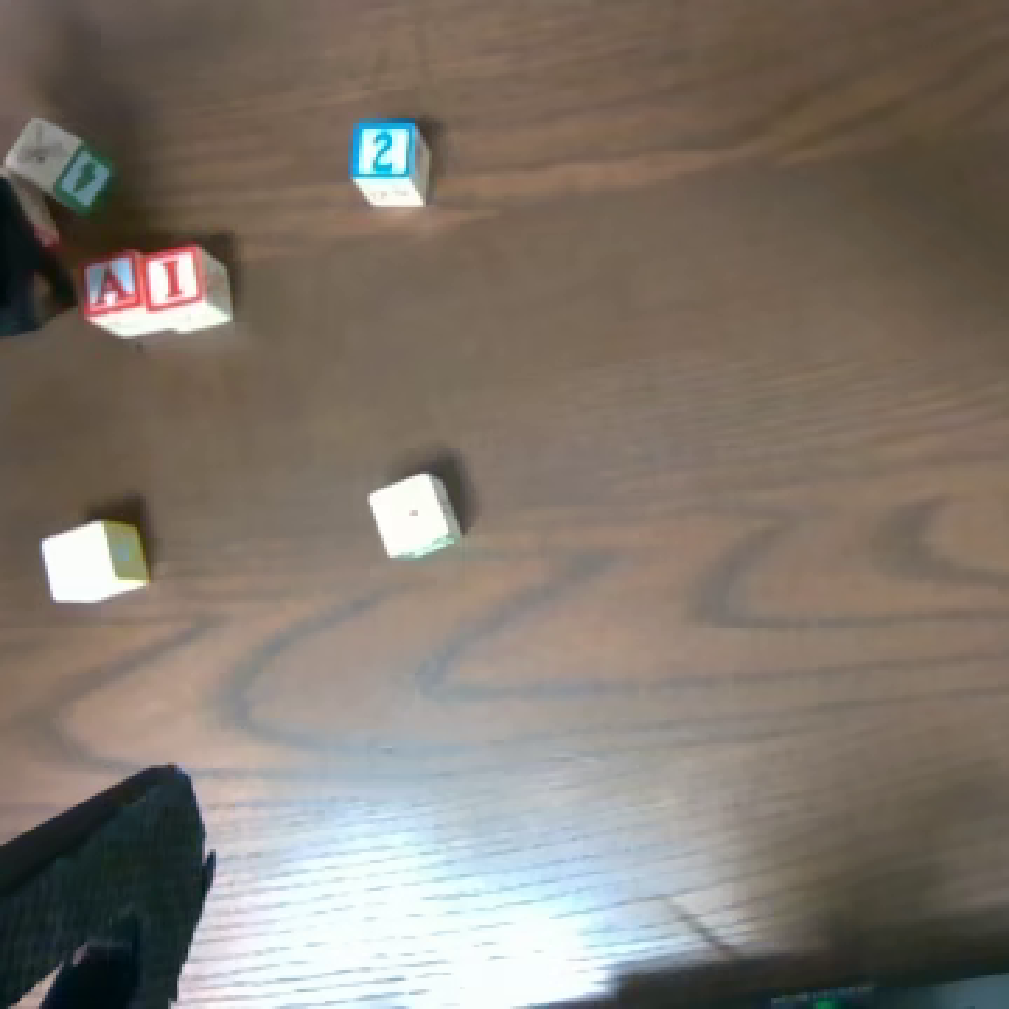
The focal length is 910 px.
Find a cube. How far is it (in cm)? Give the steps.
Pixel: (388, 138)
Edge pixels: (389, 121), (389, 206)
Size in pixels = 206 - 121 = 85 px
Physical size ≈ 3.9 cm
Distance from the camera = focal length × physical size / size in pixels = 910 × 3.9 / 85 = 41.8 cm
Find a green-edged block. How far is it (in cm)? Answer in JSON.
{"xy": [88, 177], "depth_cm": 46.5}
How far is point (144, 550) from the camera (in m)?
0.451
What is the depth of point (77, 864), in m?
0.076
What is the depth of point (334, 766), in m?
0.433
